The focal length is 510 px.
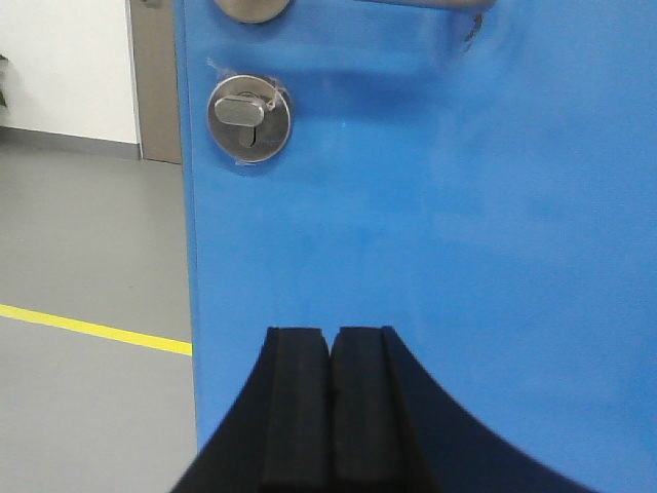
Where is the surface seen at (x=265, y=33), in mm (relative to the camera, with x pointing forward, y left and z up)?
(307, 38, 119)

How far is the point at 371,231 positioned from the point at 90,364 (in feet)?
5.217

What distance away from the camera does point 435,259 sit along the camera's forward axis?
34.7cm

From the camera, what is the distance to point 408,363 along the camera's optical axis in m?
0.101

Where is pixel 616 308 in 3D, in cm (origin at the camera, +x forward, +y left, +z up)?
(34.4, -19.4, -5.3)

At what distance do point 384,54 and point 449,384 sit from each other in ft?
0.791

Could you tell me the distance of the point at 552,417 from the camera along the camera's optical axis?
38.1 centimetres

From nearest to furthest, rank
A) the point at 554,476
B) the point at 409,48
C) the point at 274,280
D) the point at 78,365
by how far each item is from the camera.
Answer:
the point at 554,476 < the point at 409,48 < the point at 274,280 < the point at 78,365

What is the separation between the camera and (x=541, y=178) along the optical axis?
1.043 ft

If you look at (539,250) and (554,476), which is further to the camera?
(539,250)

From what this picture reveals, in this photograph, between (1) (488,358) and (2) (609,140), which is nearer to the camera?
(2) (609,140)

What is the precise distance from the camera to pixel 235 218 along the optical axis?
0.355m

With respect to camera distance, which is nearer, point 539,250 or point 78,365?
point 539,250

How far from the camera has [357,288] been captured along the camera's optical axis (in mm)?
362

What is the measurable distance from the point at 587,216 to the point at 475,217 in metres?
0.068

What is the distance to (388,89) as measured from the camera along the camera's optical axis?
0.310 metres

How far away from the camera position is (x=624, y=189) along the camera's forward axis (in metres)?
0.314

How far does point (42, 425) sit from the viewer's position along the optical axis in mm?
1447

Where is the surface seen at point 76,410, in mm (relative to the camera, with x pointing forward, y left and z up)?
(1498, 738, -529)

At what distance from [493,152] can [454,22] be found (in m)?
0.081

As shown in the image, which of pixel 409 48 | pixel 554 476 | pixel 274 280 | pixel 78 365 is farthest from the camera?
pixel 78 365

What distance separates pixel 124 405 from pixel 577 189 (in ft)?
5.064

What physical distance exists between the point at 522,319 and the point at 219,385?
0.238 metres
